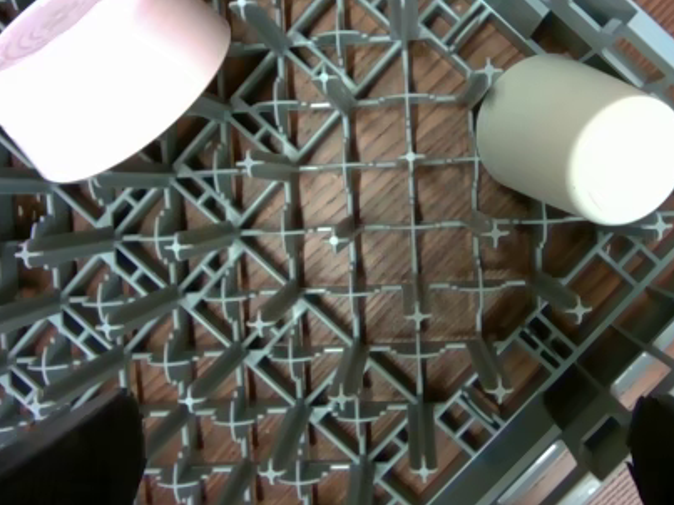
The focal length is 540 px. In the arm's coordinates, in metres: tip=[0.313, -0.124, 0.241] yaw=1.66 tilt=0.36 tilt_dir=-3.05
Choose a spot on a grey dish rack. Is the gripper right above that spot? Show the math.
Grey dish rack: pixel (434, 455)
Going straight down, the gripper lands at: (389, 251)
Error right in the picture: about 0.025 m
Error up in the picture: about -0.103 m
Picture right, in the arm's axes = (cos(yaw), sin(yaw)) = (cos(1.66), sin(1.66)) = (-0.089, 0.996)
Picture up, in the arm's axes = (-sin(yaw), cos(yaw)) = (-0.996, -0.089)
Move = error right * picture right + error up * picture up = 0.025 * (-0.089, 0.996) + (-0.103) * (-0.996, -0.089) = (0.100, 0.034) m
Target = tip + move = (0.313, -0.124) + (0.100, 0.034) = (0.413, -0.090) m
Distance to move = sqrt(0.100^2 + 0.034^2) = 0.106 m
Lined up (within 0.02 m)? 0.106 >= 0.02, so no
